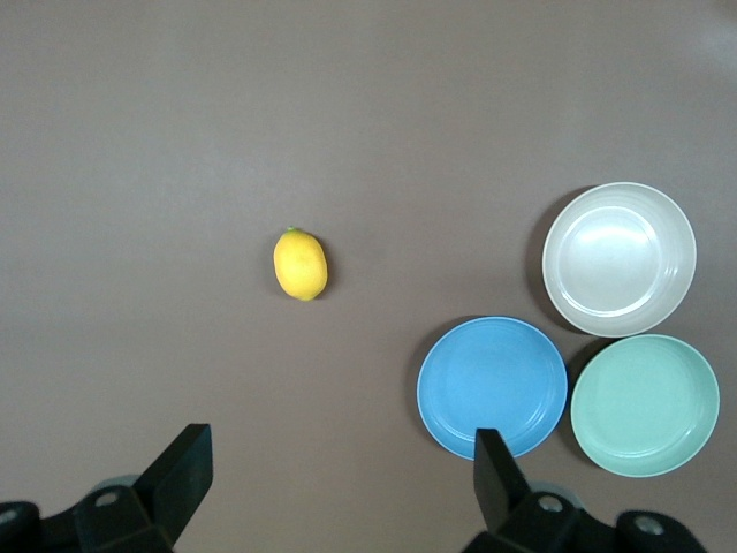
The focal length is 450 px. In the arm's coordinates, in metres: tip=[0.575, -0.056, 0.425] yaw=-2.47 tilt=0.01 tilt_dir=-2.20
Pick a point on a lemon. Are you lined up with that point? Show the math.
Lemon: at (301, 265)
Spot straight below the gripper: (363, 300)
Offset right in the image ≈ -0.071 m
Offset up in the image ≈ 0.052 m
Image right, in the arm's axes = (cos(yaw), sin(yaw)) = (cos(-2.47), sin(-2.47)) = (-0.783, -0.622)
Image up, in the arm's axes = (-sin(yaw), cos(yaw)) = (0.622, -0.783)
Move = offset right × image right + offset up × image up = -0.071 × (-0.783, -0.622) + 0.052 × (0.622, -0.783) = (0.088, 0.003) m
Target = tip + move = (0.575, -0.056) + (0.088, 0.003) = (0.663, -0.053) m
Distance to move = √(0.088² + 0.003²) = 0.088 m
Lined up (within 0.02 m)? 0.088 ≥ 0.02, so no
